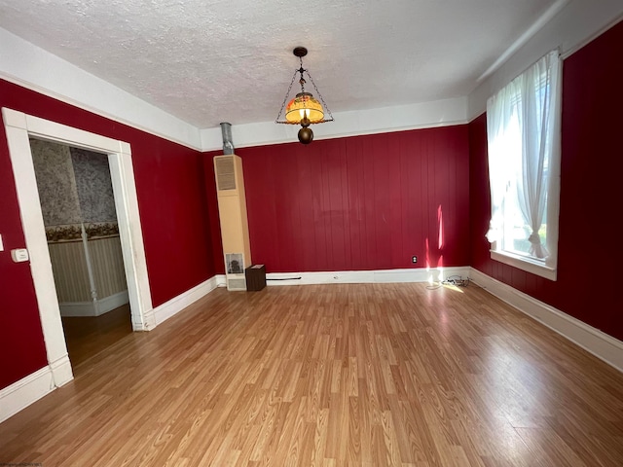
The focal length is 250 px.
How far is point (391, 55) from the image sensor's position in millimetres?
2760

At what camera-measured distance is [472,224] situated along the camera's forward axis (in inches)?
165

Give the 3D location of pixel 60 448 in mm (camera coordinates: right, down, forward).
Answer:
(-1577, 1350, 1592)

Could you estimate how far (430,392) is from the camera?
1847 mm

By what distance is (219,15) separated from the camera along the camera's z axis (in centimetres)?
202

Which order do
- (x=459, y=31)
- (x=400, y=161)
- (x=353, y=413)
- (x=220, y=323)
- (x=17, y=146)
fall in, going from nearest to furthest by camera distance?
1. (x=353, y=413)
2. (x=17, y=146)
3. (x=459, y=31)
4. (x=220, y=323)
5. (x=400, y=161)

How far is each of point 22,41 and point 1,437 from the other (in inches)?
119

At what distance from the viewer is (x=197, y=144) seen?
182 inches

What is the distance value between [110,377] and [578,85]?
15.9 ft

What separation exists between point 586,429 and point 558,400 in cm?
23

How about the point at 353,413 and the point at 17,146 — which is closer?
the point at 353,413

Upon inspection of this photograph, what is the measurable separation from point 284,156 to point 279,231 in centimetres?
137

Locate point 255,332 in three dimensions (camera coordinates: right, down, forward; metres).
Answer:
(-0.66, 1.16, 2.98)

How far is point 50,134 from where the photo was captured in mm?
2299

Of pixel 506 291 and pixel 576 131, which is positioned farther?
pixel 506 291

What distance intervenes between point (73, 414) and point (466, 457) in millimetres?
2653

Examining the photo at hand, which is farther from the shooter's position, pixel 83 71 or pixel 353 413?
pixel 83 71

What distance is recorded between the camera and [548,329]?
260 centimetres

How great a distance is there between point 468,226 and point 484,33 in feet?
8.99

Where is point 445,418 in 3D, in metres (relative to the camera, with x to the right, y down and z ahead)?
(0.86, 1.19, 1.62)

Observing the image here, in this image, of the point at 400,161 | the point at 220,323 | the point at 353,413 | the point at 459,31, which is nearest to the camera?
the point at 353,413

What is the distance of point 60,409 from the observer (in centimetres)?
194

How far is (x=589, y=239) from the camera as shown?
7.14 feet
